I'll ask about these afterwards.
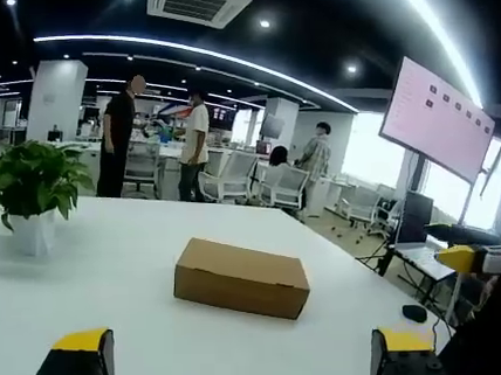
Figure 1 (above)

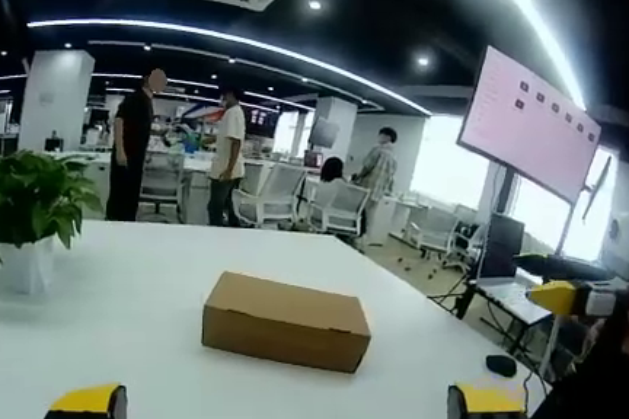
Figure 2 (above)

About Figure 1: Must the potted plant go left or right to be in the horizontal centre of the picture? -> right
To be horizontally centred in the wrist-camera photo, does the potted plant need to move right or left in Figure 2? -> right
